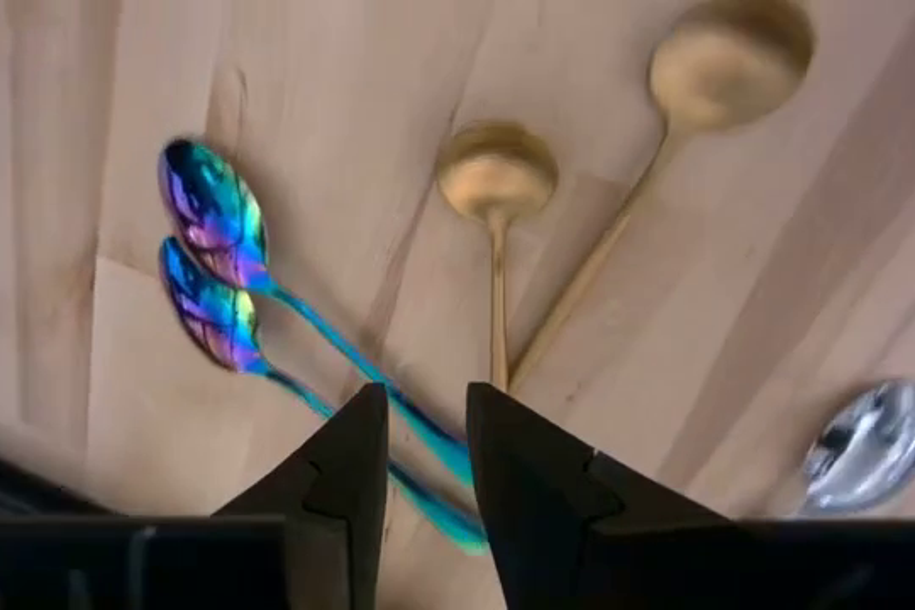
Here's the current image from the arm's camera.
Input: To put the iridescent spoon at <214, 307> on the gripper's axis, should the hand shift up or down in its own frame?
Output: down
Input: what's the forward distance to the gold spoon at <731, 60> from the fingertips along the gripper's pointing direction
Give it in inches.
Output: 2.7 in
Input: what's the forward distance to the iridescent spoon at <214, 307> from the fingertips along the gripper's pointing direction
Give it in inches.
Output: 4.6 in
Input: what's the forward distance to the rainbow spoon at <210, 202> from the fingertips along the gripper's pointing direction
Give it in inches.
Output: 4.6 in
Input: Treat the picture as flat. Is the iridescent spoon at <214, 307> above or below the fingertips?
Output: above
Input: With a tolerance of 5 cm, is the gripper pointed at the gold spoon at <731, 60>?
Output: nope
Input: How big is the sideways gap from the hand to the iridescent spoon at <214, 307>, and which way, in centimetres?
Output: 8.1 cm left
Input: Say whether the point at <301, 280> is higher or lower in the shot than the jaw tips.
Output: higher
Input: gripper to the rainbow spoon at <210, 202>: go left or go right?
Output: left
